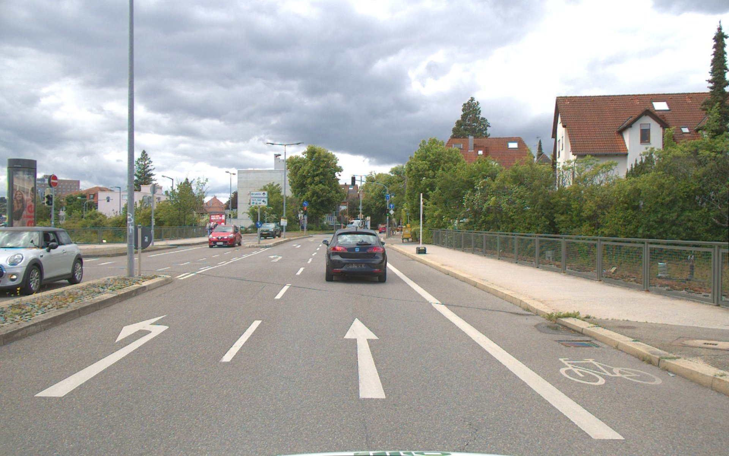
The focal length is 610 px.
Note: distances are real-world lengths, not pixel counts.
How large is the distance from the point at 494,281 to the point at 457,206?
2871 centimetres

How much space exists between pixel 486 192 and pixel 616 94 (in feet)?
58.7

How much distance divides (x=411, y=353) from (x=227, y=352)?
224 centimetres

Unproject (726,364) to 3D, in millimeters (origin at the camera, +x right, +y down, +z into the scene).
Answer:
(3817, 1436, 6573)

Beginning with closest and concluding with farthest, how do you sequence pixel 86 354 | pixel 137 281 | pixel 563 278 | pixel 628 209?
pixel 86 354 < pixel 137 281 < pixel 563 278 < pixel 628 209

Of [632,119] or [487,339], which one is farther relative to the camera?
[632,119]

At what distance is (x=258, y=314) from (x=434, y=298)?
14.1ft

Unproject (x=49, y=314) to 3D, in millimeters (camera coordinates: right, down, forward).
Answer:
(-4744, 1272, 9059)

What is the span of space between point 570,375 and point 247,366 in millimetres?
3481

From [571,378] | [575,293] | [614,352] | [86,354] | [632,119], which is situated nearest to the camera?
[571,378]

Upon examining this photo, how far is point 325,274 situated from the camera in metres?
19.3

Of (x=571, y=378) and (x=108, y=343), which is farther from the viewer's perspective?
(x=108, y=343)

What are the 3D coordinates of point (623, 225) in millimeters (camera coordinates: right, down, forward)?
(14426, 51, 34950)

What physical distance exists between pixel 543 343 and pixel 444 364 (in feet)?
7.07

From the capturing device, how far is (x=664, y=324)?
29.8ft

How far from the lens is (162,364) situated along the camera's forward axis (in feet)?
22.0

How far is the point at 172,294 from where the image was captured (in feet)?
43.0

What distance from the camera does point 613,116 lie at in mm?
48393

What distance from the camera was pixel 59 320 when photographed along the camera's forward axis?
9118mm

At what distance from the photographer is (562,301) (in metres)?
12.0

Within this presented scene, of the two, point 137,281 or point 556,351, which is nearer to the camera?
point 556,351

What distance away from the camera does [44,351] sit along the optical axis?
7.29 m

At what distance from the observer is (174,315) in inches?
404
